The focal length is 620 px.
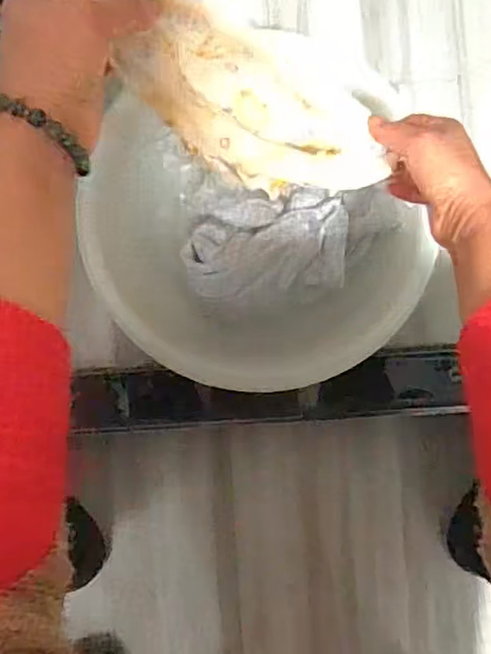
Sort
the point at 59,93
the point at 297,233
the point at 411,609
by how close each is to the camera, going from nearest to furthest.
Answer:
1. the point at 59,93
2. the point at 297,233
3. the point at 411,609

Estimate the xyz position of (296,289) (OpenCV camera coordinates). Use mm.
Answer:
(52, -38, 631)

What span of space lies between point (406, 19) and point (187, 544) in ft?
2.11

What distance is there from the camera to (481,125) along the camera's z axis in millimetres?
709

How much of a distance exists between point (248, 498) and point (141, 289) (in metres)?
0.26

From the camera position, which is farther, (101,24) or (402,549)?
(402,549)

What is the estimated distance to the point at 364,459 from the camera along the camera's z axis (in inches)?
27.10

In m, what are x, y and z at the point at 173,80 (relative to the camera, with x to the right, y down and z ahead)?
(-0.044, -0.153, 0.381)

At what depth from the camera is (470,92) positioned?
0.71 m

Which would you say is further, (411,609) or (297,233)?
(411,609)

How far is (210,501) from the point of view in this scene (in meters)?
0.68

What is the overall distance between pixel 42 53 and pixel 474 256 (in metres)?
0.28

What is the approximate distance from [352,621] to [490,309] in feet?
1.53

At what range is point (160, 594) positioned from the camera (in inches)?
26.86

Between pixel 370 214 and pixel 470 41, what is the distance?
25.8cm

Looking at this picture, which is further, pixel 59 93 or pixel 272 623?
pixel 272 623

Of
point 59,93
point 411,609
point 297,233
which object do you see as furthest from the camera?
point 411,609

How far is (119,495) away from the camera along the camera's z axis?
0.67 metres

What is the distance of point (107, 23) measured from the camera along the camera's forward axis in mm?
299

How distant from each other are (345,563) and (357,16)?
61.7 centimetres

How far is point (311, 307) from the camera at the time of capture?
2.046 ft

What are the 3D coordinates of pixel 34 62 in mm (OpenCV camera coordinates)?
(-99, -125, 289)

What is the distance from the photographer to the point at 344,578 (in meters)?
0.69
